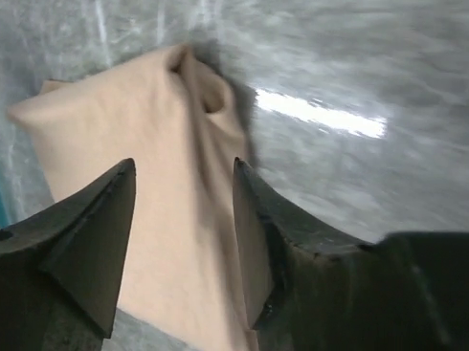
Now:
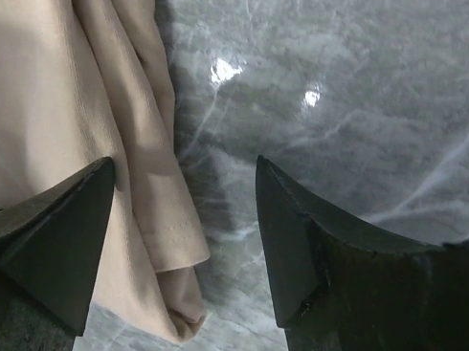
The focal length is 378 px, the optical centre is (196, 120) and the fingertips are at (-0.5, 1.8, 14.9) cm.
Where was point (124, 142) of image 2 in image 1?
[224, 248]
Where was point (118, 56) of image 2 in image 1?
[224, 193]
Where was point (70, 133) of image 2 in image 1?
[193, 237]
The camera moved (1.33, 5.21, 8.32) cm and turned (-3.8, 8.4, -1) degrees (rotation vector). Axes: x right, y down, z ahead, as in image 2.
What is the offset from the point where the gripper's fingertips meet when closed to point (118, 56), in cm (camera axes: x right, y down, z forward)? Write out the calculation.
In image 1: (224, 193)
Lens distortion: small
Corrected for the turn = (224, 193) rotated by (3.8, -8.4, 1) degrees = (167, 167)
Parallax in y = 167 − 56 = 111 px
Pixels from centre = 167 − 120 = 47 px
Depth = (focal length × move down − pixels from centre × move ahead) / parallax = (378 × 5.21 − 47 × 8.32) / 111 = (1969.38 − 391.04) / 111 = 1578.34 / 111 = 14.2 cm
Right of the camera = (x − centre x) × depth / focal length = (118 − 196) × 14.2 / 378 = -2.9 cm
Down from the camera = (y − centre y) × depth / focal length = (56 − 120) × 14.2 / 378 = -2.4 cm
From the fingertips = (right, down, depth) − fingertips = (-2.9, -2.4, 14.2) − (-0.5, 1.8, 14.9) = (-2.4, -4.2, -0.7) cm
Would closing now pinch that exact spot? no
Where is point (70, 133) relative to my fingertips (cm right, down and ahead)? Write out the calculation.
In image 1: (193, 237)
Lens distortion: small
Corrected for the turn = (193, 237) rotated by (3.8, -8.4, 1) degrees = (136, 211)
Parallax in y = 211 − 133 = 78 px
Pixels from centre = 211 − 120 = 91 px
Depth = (focal length × move down − pixels from centre × move ahead) / parallax = (378 × 5.21 − 91 × 8.32) / 78 = (1969.38 − 757.12) / 78 = 1212.26 / 78 = 15.5 cm
Right of the camera = (x − centre x) × depth / focal length = (70 − 196) × 15.5 / 378 = -5.2 cm
Down from the camera = (y − centre y) × depth / focal length = (133 − 120) × 15.5 / 378 = 0.5 cm
From the fingertips = (right, down, depth) − fingertips = (-5.2, 0.5, 15.5) − (-0.5, 1.8, 14.9) = (-4.7, -1.3, 0.6) cm
Would closing now pinch that exact spot? maybe
